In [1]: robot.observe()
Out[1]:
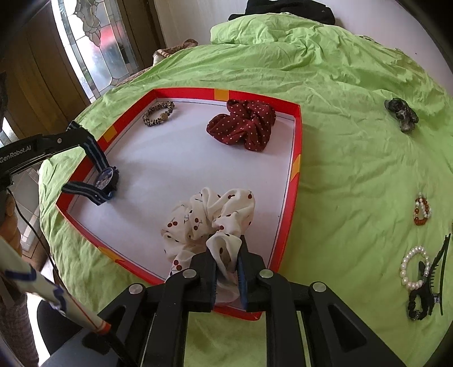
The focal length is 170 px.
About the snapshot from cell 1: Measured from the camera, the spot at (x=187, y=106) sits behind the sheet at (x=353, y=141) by 6.0 centimeters.
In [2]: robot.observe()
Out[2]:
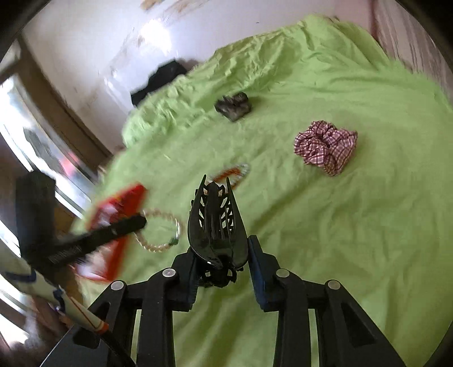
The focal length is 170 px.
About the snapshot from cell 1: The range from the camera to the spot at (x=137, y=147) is 21.6 centimeters.
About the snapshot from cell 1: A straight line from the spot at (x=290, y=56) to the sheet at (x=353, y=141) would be 32.4 centimeters long.
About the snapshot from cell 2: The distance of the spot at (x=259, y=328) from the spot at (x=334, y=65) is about 50.0 centimeters.
